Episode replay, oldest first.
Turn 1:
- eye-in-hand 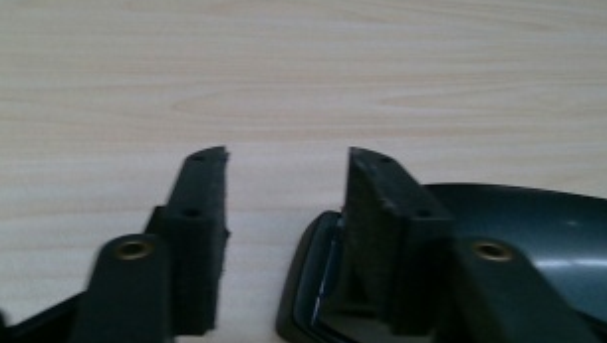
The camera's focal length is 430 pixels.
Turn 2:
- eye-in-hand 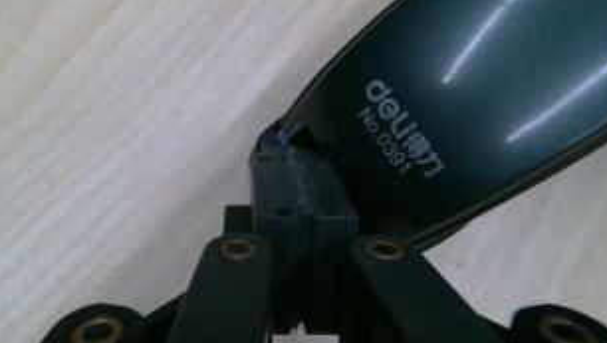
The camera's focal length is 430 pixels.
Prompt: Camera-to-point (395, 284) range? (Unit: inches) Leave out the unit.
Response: 2.7

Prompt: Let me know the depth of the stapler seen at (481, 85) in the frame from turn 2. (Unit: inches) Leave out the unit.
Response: 3.4

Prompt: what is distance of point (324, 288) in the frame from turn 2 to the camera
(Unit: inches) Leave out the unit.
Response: 3.3

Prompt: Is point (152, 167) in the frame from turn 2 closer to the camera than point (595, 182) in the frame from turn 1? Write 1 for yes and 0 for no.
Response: 1

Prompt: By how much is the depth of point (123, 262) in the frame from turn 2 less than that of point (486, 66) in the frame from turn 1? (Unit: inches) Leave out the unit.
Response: 5.6

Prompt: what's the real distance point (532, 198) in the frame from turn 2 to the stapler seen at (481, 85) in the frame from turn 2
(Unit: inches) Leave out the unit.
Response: 2.6

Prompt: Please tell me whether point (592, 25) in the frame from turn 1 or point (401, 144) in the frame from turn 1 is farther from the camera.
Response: point (592, 25) in the frame from turn 1

